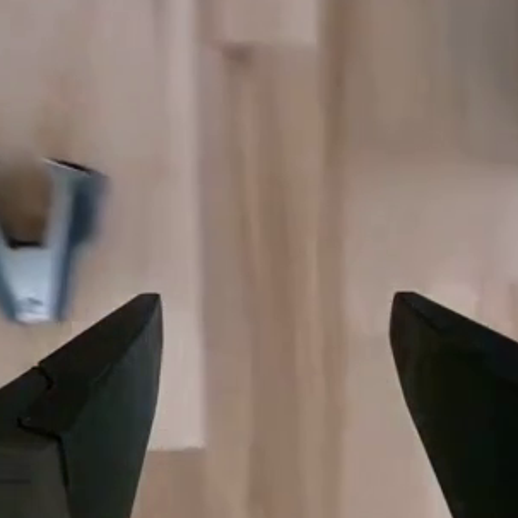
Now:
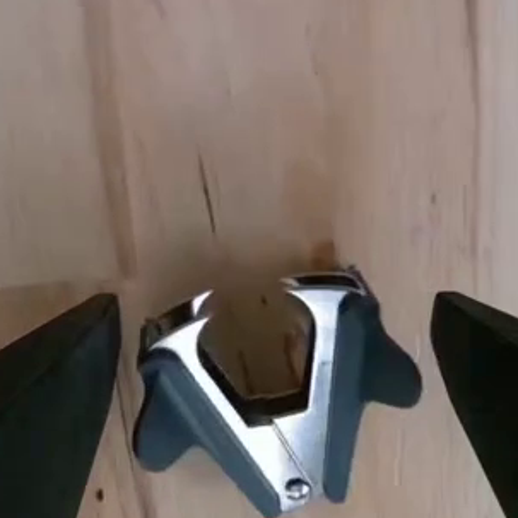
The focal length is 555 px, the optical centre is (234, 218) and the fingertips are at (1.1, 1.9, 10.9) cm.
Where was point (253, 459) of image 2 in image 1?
[5, 270]
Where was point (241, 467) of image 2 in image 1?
out of view
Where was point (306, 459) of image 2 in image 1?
[42, 284]
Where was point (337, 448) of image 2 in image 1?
[63, 279]
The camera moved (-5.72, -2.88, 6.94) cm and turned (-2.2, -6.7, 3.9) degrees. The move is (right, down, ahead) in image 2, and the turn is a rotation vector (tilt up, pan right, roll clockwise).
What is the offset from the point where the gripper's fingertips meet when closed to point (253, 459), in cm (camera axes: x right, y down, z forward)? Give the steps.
In image 1: (5, 270)
Lens distortion: small
Corrected for the turn = (5, 270) rotated by (2.2, 6.7, -3.9) degrees = (81, 260)
Shift in y = 260 - 459 = -199 px
Pixels from centre = 260 - 218 = 42 px
Depth = (focal length * move down - pixels from centre * move ahead) / shift = (555 * (-2.88) - 42 * 6.94) / (-199) = (-1598.4 - 291.48) / (-199) = -1889.88 / (-199) = 9.5 cm
Right of the camera = (x - centre x) * depth / focal length = (253 - 234) * 9.5 / 555 = 0.3 cm
Down from the camera = (y - centre y) * depth / focal length = (459 - 218) * 9.5 / 555 = 4.1 cm
From the fingertips = (right, down, depth) - fingertips = (0.3, 4.1, 9.5) - (1.1, 1.9, 10.9) = (-0.8, 2.2, -1.4) cm
Between the fingers? maybe
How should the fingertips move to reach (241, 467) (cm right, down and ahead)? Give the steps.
In image 1: out of view, so can't triangulate
Depth ≈ 10.4 cm
Right of the camera = (x - centre x) * depth / focal length = (241 - 234) * 10.4 / 555 = 0.1 cm
Down from the camera = (y - centre y) * depth / focal length = (467 - 218) * 10.4 / 555 = 4.7 cm
From the fingertips = (right, down, depth) - fingertips = (0.1, 4.7, 10.4) - (1.1, 1.9, 10.9) = (-1.0, 2.8, -0.5) cm
Between the fingers? no
